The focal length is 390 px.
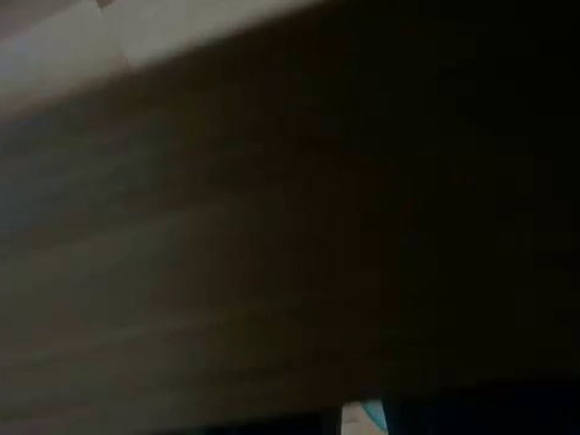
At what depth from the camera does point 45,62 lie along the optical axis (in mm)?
193

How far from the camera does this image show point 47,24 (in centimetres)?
18.5

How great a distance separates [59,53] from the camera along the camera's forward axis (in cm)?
18.9

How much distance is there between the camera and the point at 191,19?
0.565 feet

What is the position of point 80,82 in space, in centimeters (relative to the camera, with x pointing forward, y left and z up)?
(19.4, 9.9, 6.4)

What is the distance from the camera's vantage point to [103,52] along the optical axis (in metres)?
0.19

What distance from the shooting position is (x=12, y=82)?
0.20 m

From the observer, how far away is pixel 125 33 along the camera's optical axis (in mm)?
180

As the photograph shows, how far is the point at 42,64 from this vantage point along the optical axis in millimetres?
193

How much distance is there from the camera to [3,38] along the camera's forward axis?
19.1 cm
